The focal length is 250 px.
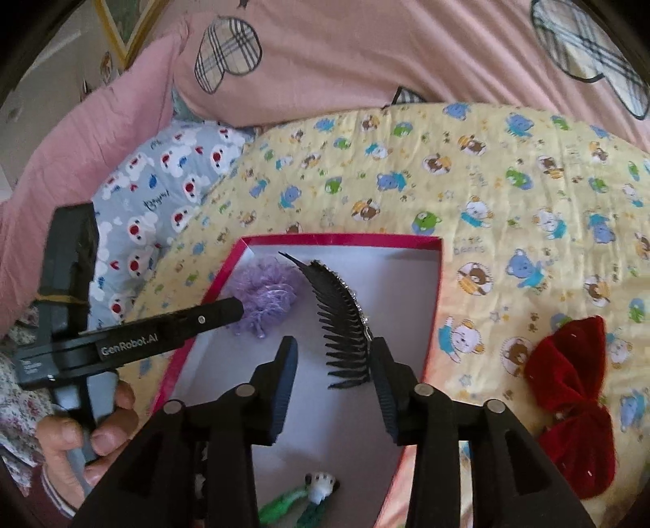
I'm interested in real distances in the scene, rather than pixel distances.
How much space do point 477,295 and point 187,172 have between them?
50.8 cm

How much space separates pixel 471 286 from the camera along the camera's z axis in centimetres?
17.2

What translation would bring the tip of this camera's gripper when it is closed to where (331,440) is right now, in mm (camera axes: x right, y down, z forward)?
(0, 72, 10)

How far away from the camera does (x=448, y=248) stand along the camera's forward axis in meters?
0.194

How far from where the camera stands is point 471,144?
210 millimetres

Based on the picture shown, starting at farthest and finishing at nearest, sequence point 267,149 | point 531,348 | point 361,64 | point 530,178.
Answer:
1. point 267,149
2. point 361,64
3. point 530,178
4. point 531,348

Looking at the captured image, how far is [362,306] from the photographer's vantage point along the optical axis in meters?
0.192

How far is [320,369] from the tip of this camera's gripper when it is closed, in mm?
55

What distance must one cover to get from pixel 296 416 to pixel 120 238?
1.401 ft

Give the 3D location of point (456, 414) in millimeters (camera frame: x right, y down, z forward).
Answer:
(43, 47, 67)

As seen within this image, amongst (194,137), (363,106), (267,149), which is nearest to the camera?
(363,106)

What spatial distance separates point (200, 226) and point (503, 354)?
457mm

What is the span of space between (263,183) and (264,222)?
80mm

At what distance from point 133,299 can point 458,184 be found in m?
0.526

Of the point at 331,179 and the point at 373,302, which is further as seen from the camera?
the point at 331,179

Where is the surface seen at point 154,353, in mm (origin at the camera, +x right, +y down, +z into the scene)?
(-89, 39, 99)

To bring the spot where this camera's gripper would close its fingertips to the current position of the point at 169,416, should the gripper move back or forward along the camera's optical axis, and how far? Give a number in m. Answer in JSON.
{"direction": "back", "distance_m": 0.072}

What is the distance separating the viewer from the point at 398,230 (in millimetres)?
221

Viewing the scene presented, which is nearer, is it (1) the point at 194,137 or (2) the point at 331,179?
(2) the point at 331,179

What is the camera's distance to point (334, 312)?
0.178m

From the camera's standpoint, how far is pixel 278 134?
373mm

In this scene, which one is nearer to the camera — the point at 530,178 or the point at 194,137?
the point at 530,178

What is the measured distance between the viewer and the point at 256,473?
13.6 cm

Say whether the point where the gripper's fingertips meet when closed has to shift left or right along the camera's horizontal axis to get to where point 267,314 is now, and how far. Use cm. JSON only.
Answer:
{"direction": "left", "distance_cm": 5.3}

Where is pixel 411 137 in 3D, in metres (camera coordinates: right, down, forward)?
(0.097, -0.164, 0.250)

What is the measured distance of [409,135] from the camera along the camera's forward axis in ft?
0.828

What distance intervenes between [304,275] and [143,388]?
0.831 ft
